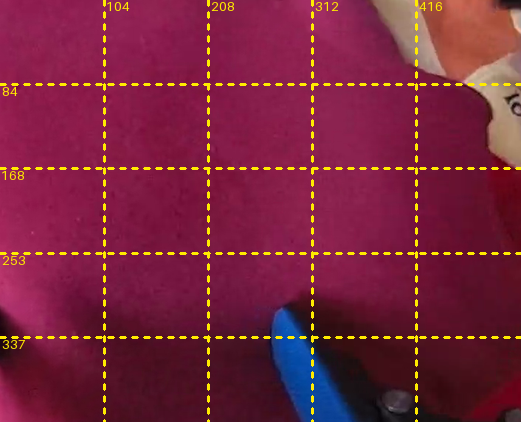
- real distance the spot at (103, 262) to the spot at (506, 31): 39.4 cm
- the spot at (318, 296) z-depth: 12.6 cm
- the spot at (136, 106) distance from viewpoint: 12.4 cm
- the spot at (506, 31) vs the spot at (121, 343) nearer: The spot at (121, 343)
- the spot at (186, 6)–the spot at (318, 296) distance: 10.2 cm
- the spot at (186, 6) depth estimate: 14.1 cm
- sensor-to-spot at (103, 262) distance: 10.8 cm
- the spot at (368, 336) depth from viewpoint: 12.8 cm
